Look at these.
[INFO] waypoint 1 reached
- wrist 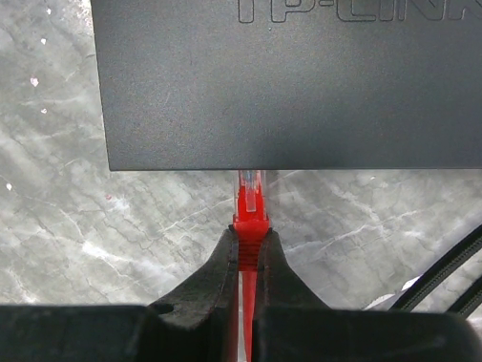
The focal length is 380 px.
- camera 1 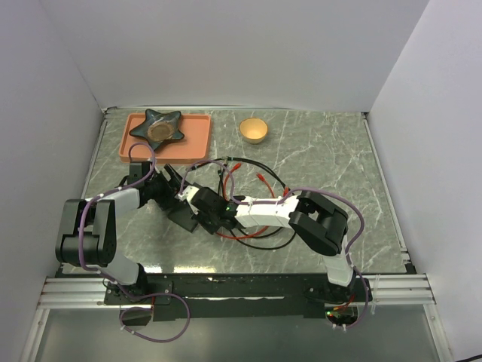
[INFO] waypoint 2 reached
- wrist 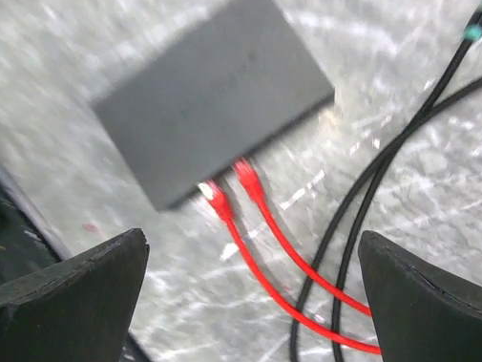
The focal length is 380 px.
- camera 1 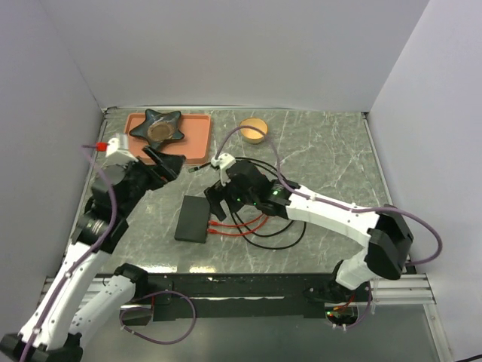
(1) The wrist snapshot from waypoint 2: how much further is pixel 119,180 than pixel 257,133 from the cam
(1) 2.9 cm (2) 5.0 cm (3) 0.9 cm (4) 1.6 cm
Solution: (2)
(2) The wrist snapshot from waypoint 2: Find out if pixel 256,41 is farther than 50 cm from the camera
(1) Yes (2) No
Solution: (2)
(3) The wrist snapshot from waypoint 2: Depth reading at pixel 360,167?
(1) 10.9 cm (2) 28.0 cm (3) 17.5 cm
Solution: (2)
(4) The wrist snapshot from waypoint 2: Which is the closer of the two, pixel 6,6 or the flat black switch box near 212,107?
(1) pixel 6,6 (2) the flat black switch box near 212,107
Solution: (2)
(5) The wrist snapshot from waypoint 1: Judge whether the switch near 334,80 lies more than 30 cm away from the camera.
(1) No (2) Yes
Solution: (1)
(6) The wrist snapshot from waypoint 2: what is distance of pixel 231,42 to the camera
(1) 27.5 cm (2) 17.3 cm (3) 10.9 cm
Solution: (1)
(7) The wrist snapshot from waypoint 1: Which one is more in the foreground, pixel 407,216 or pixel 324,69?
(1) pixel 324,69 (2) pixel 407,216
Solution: (1)
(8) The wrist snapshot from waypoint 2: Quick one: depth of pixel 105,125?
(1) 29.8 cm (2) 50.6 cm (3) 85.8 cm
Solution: (1)
